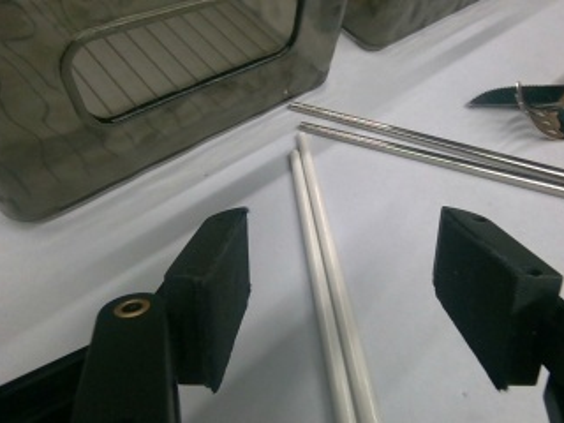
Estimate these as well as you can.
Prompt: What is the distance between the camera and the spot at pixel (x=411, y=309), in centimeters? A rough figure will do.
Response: Approximately 14 cm.

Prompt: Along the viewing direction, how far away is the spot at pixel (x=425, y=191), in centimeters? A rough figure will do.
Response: Approximately 17 cm.

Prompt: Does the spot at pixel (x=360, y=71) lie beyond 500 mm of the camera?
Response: no

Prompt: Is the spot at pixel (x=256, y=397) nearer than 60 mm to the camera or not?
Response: no

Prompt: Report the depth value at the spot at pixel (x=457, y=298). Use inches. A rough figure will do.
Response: Looks like 3 in.

